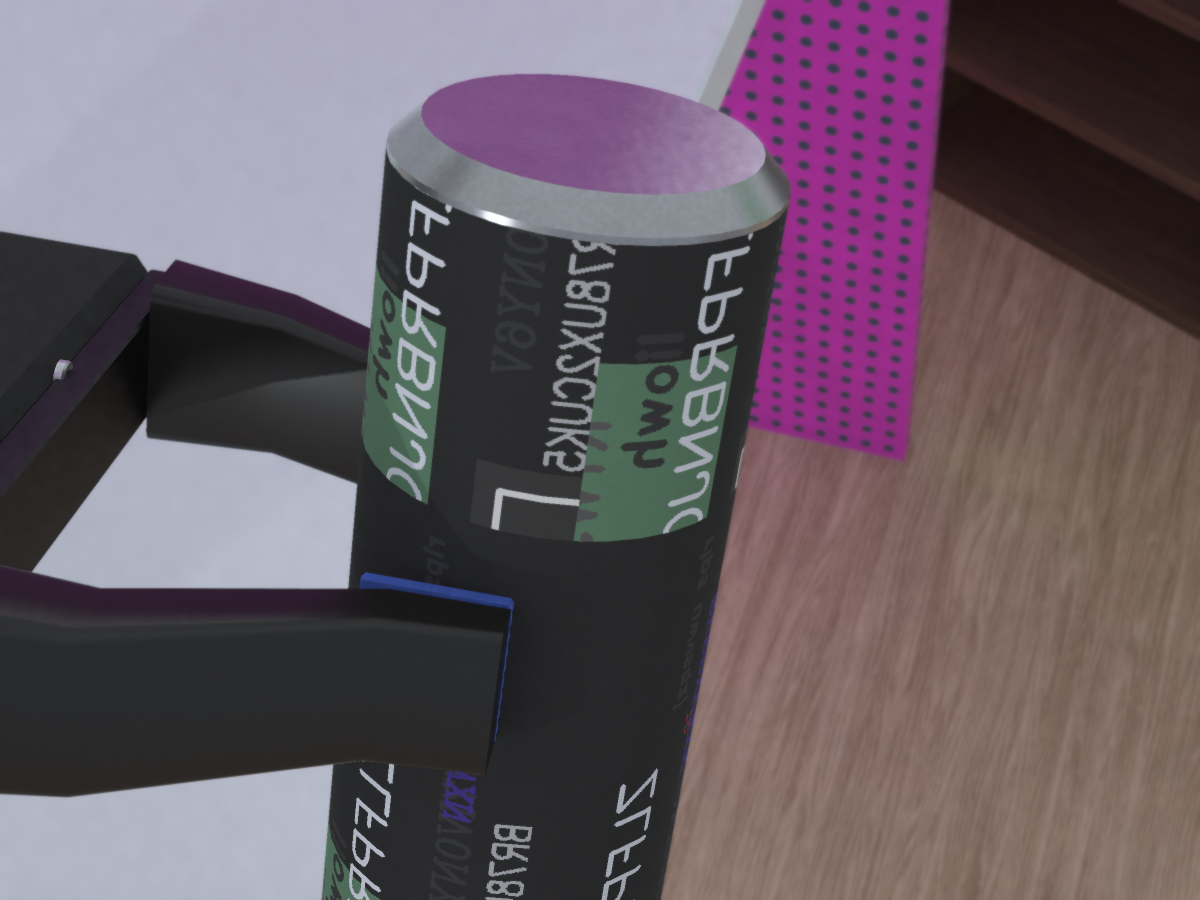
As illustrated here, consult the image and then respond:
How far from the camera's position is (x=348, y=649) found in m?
0.256

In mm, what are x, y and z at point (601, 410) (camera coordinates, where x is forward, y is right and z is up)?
(252, 0, 5)

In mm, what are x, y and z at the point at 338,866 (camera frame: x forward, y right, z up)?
(303, -39, -62)

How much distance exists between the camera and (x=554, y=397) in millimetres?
251

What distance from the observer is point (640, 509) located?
26.1 centimetres

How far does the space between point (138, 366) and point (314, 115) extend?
1.336 ft

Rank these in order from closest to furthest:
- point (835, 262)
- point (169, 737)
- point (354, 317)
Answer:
point (169, 737)
point (354, 317)
point (835, 262)

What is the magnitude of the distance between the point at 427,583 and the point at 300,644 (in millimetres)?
20

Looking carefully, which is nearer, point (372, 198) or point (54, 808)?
point (54, 808)

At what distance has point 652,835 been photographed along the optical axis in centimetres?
29.6

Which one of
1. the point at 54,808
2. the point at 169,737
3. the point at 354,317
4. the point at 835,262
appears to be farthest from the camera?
the point at 835,262

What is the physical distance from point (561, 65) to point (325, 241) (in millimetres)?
113

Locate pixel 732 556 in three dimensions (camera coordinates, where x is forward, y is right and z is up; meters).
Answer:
(1.522, 0.100, -0.080)

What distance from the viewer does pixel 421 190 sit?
24.9cm

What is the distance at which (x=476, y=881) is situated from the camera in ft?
0.940

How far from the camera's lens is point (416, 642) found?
25.7 centimetres

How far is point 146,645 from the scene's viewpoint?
246 mm

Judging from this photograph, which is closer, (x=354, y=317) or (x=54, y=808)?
(x=54, y=808)

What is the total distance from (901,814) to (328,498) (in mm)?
852

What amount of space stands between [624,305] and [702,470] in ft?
0.098

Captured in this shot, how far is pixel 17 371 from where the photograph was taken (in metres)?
0.301

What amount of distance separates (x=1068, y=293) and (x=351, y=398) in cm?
140.1

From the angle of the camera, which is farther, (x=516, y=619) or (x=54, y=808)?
(x=54, y=808)
